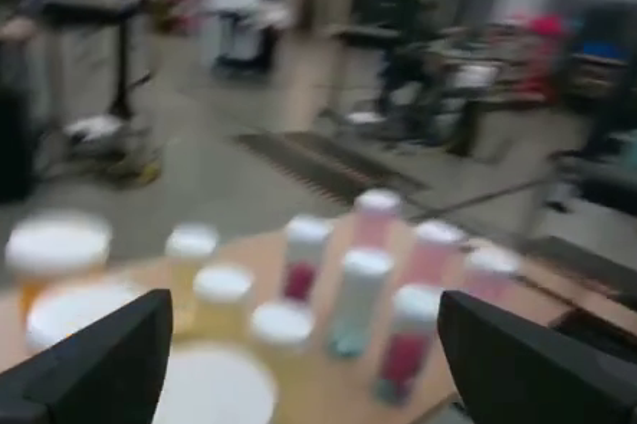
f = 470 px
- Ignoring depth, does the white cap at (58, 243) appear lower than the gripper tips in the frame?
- Nope
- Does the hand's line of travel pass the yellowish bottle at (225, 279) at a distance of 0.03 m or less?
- Nope
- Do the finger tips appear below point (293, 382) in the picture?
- Nope
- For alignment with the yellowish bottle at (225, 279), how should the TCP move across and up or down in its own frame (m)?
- Left: 0.031 m, down: 0.046 m
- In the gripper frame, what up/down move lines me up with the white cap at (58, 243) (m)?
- Down: 0.027 m
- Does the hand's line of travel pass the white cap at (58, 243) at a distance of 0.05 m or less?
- Nope
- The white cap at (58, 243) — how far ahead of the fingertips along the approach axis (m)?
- 0.108 m
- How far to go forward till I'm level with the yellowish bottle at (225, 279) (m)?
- 0.110 m
